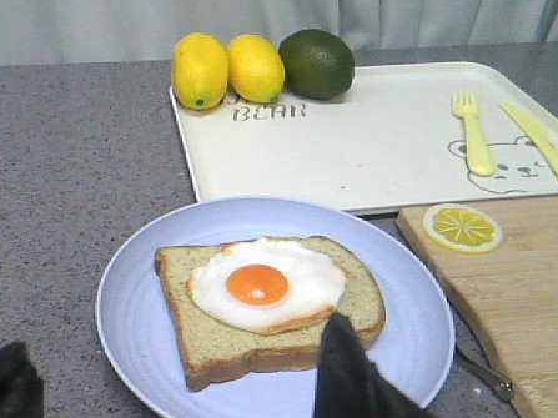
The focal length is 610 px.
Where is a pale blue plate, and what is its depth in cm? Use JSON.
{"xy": [257, 414], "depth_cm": 36.2}
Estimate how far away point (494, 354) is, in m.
0.385
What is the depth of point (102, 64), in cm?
74.5
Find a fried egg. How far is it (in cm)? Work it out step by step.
Location: (266, 286)
Edges: (198, 267), (337, 302)
Apparent size = √((337 − 198)² + (302 − 267)²) = 143 px
Actual size ≈ 9.6 cm
Distance from the camera = focal length × actual size ÷ apparent size = 610 × 9.6 ÷ 143 = 41.0 cm
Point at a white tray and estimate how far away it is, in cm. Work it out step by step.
Location: (373, 150)
Edges: (187, 160), (556, 119)
Apparent size = √((556 − 187)² + (160 − 119)²) = 371 px
Actual size ≈ 37.7 cm
Distance from the camera = focal length × actual size ÷ apparent size = 610 × 37.7 ÷ 371 = 62.0 cm
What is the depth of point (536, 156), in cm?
58.3
